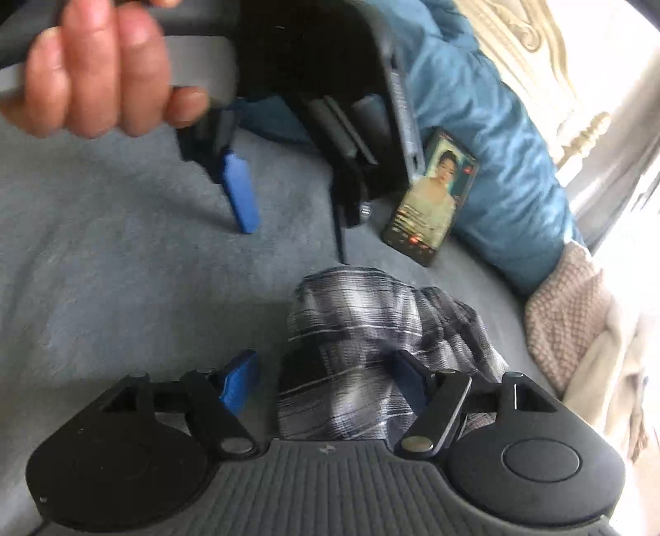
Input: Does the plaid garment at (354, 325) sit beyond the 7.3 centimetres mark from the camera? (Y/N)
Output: Y
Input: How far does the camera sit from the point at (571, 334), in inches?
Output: 15.2 inches
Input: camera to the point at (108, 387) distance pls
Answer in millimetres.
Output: 98 millimetres
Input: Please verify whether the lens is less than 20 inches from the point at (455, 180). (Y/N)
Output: Y
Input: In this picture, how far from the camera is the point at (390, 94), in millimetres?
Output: 100 millimetres
